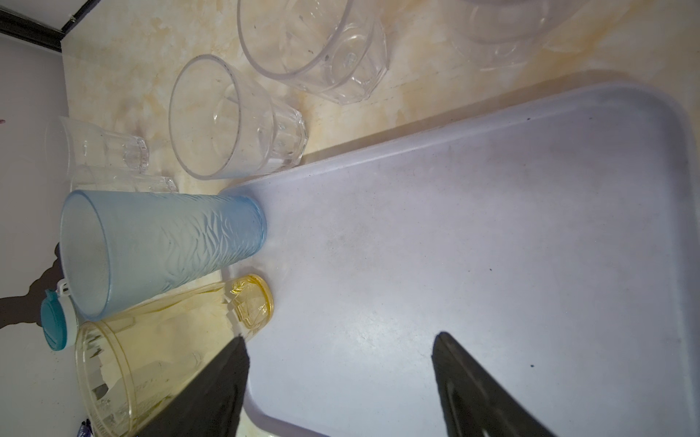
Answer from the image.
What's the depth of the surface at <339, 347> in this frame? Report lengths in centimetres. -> 24.1
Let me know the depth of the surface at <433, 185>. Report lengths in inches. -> 7.5
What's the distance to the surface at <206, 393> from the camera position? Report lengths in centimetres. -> 6.7
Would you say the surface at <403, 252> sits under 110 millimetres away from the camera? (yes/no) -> No.
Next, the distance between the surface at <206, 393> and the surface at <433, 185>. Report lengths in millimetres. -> 177
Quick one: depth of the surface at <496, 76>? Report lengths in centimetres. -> 17.0
